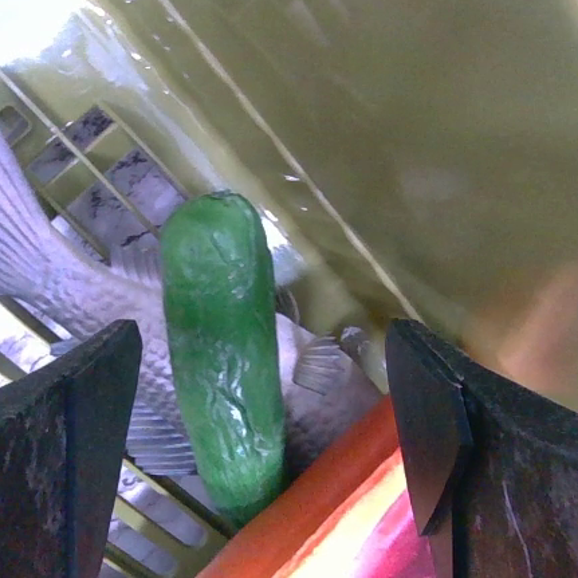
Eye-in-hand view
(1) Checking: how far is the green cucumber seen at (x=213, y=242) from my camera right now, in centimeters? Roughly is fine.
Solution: approx. 15 cm
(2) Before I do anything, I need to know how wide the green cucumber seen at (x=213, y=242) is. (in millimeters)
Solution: approx. 30 mm
